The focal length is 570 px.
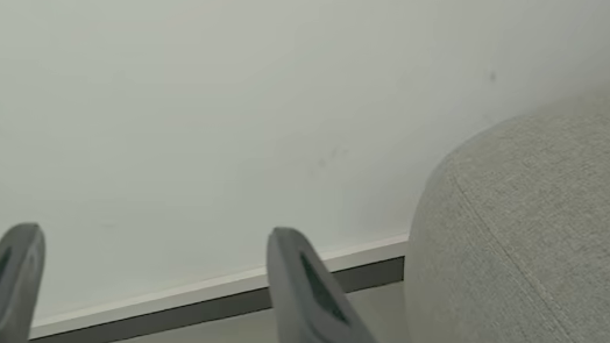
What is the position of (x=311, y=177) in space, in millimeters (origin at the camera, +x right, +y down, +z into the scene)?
(4, 7, 714)

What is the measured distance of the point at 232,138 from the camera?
2.208ft

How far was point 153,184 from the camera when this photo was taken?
686mm

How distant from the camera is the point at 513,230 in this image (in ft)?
1.18

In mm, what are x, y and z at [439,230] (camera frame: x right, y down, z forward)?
(88, 42, 422)

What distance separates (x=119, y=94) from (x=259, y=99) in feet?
0.52

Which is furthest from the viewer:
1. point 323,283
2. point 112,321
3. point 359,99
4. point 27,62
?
point 112,321

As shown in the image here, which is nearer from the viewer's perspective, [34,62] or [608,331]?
[608,331]

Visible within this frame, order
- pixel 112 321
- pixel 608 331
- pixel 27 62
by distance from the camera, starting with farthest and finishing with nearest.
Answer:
pixel 112 321 > pixel 27 62 > pixel 608 331

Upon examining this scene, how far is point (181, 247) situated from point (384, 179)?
270 mm

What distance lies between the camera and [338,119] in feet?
2.24

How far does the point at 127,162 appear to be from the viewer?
26.23 inches

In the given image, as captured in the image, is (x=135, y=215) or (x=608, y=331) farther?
(x=135, y=215)

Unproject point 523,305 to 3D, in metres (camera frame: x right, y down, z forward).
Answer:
(0.111, 0.071, 0.328)

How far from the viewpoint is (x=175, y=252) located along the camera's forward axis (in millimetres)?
740

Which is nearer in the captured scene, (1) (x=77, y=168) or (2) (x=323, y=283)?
(2) (x=323, y=283)

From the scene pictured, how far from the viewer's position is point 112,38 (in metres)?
0.59

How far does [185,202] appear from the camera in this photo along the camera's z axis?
2.311 feet

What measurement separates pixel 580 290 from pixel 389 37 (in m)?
0.39

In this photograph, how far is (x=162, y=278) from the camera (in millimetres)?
758

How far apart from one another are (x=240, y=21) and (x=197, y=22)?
4.5 centimetres

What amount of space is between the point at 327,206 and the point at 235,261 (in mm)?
142

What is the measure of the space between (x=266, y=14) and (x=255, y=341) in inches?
16.63
